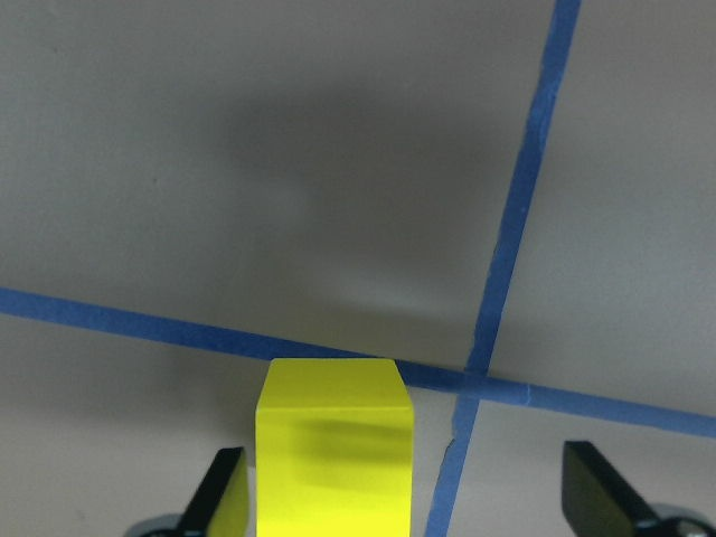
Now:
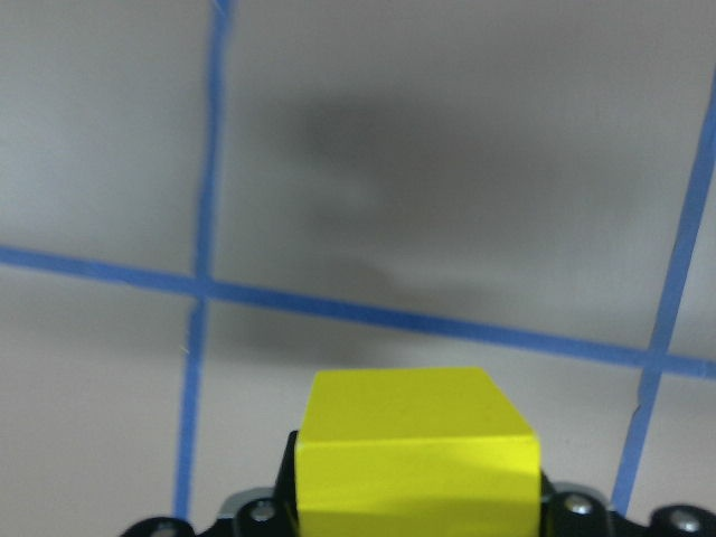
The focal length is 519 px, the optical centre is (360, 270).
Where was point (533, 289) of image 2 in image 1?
[327, 291]
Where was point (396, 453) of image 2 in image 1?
moved
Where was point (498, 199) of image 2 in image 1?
[284, 174]
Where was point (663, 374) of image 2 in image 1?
[482, 400]
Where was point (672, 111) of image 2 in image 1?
[496, 78]
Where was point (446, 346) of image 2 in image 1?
[217, 361]
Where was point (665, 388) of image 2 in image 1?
[482, 416]
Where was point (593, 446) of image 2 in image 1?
hidden
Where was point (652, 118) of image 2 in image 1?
[473, 84]
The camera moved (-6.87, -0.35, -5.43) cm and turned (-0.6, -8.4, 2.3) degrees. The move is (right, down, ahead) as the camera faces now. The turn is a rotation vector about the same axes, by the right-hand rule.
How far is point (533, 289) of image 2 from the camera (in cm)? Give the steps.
Same point in image 1: (327, 291)
Lens distortion: small
Corrected for the turn = (327, 291) rotated by (0.6, 8.4, -2.3) degrees = (404, 285)
Shift in x = 404 - 533 = -129 px
Pixels from centre = 404 - 360 = 44 px
Depth = (focal length * move right - pixels from centre * move ahead) / shift = (519 * (-6.87) - 44 * (-5.43)) / (-129) = (-3565.53 - (-238.92)) / (-129) = -3326.61 / (-129) = 25.8 cm
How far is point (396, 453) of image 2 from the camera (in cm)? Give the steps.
Same point in image 1: it moved, so can't triangulate
Estimated depth ~ 11.1 cm
